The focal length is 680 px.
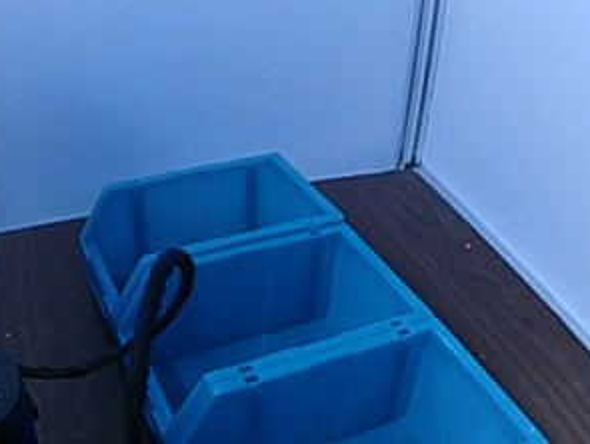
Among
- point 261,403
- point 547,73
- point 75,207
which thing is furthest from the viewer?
point 75,207

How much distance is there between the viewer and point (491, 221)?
0.909 m

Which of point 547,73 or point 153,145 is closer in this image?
point 547,73

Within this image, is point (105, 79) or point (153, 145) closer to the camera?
point (105, 79)

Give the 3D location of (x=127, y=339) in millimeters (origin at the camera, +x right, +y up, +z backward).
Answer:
(-151, -104, -591)

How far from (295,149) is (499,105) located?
1.002ft

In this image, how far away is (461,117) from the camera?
0.945 metres

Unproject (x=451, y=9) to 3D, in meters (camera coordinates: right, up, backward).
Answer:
(0.222, 0.304, -0.920)

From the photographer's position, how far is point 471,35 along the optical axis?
89.0 cm

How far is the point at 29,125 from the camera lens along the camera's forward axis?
2.677ft

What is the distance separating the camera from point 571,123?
0.741 metres

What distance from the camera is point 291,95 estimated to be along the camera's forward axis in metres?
0.949

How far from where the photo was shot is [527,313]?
2.479ft

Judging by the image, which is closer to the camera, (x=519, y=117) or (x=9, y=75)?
(x=9, y=75)

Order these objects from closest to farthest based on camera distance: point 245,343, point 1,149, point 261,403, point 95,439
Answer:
1. point 261,403
2. point 95,439
3. point 245,343
4. point 1,149

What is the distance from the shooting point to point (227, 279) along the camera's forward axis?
625mm

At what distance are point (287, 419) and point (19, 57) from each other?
54.7 centimetres

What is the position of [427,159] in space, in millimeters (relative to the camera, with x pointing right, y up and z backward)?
(205, 100, -1044)

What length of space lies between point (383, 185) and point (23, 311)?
20.81 inches

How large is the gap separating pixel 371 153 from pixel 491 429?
2.045ft

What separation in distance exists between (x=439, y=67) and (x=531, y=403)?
20.83 inches

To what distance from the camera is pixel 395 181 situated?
3.249 feet

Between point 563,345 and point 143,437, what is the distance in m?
0.463
